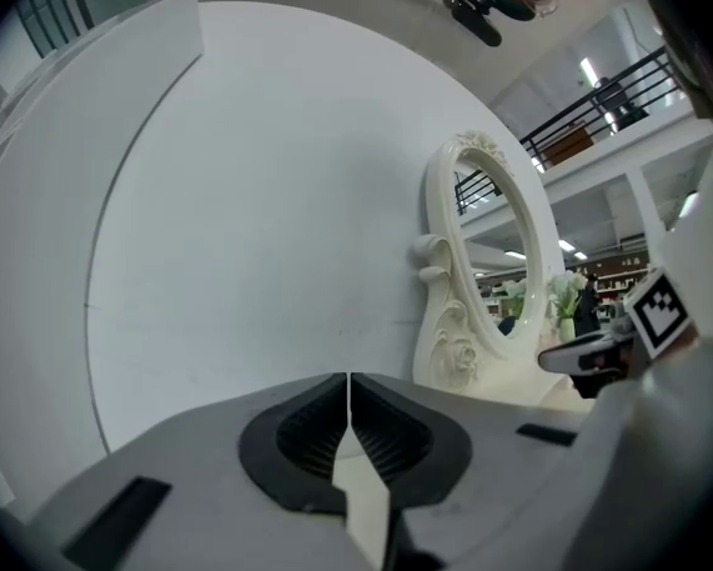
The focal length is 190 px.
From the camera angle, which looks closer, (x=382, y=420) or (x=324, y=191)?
(x=382, y=420)

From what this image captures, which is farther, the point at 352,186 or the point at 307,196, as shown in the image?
the point at 352,186

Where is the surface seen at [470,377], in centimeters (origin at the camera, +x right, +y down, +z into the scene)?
(23.6, 19.2, 34.1)

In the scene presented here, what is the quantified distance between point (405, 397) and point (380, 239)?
0.331 metres

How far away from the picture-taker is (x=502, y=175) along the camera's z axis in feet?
1.724

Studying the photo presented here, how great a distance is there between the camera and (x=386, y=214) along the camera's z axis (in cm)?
38.5

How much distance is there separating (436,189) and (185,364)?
23.27 inches

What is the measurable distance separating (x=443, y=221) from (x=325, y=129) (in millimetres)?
348

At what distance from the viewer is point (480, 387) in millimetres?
356

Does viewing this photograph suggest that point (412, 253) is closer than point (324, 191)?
No

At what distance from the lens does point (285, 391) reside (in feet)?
0.260

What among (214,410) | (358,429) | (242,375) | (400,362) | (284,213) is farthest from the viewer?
(400,362)

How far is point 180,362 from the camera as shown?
22.5 cm

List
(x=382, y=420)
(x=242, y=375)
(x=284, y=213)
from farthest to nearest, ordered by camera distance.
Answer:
(x=284, y=213) → (x=242, y=375) → (x=382, y=420)

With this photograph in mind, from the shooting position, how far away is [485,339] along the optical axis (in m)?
0.361

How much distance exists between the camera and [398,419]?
0.067 meters

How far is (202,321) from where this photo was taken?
0.813 ft

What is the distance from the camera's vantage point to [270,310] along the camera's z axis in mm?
289

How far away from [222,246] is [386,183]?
0.365 m

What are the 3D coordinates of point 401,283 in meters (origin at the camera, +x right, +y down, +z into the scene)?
(0.091, -0.005, 0.377)

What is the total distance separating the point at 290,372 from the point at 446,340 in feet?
0.932

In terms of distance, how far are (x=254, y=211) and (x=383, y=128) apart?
0.421 metres

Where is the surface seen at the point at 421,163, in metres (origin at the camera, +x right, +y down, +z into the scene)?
(0.183, -0.334, 0.447)
